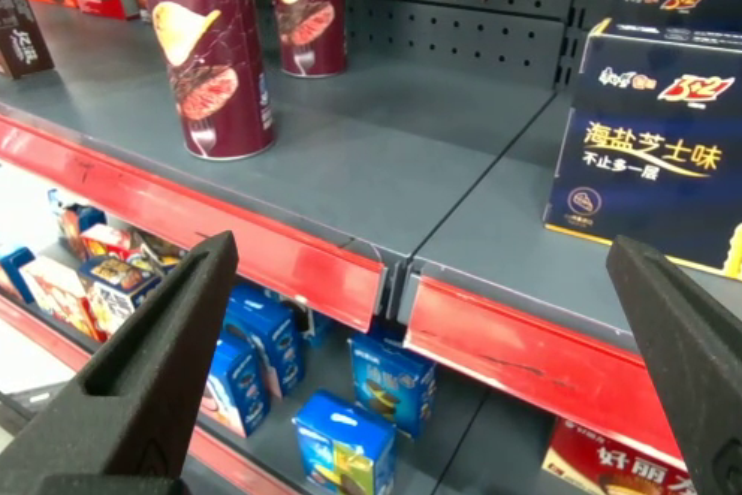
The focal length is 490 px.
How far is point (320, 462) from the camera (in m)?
0.558
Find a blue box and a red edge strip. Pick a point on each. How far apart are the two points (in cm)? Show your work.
Blue box: at (344, 435), depth ≈ 51.2 cm
Red edge strip: at (225, 461), depth ≈ 65.1 cm
Offset across the image ≈ 19.4 cm
Depth offset = 65.1 − 51.2 = 13.9 cm
Total distance = √(offset across the image² + depth offset²) = √(19.4² + 13.9²) = 23.9 cm
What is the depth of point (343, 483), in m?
0.558
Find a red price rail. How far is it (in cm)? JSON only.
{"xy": [534, 337], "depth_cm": 24.7}
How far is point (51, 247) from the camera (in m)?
0.825
